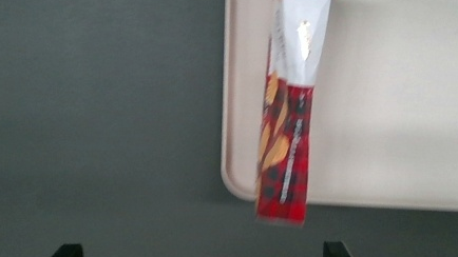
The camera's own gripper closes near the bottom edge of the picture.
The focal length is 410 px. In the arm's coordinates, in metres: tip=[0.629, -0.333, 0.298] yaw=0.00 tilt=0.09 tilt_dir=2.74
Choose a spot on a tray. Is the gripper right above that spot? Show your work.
Tray: pixel (440, 104)
Spot straight below the gripper: (239, 130)
Offset right in the image ~ 0.208 m
Offset up in the image ~ 0.028 m
Image right, in the arm's axes = (cos(yaw), sin(yaw)) = (cos(0.00), sin(0.00)) = (1.000, 0.000)
Image up, in the arm's axes = (-sin(yaw), cos(yaw)) = (0.000, 1.000)
Move = offset right * image right + offset up * image up = 0.208 * (1.000, 0.000) + 0.028 * (0.000, 1.000) = (0.208, 0.028) m
New position = tip + move = (0.629, -0.333) + (0.208, 0.028) = (0.837, -0.305) m
Length of the move = sqrt(0.208**2 + 0.028**2) = 0.210 m
Lined up (within 0.02 m)? 0.210 >= 0.02, so no
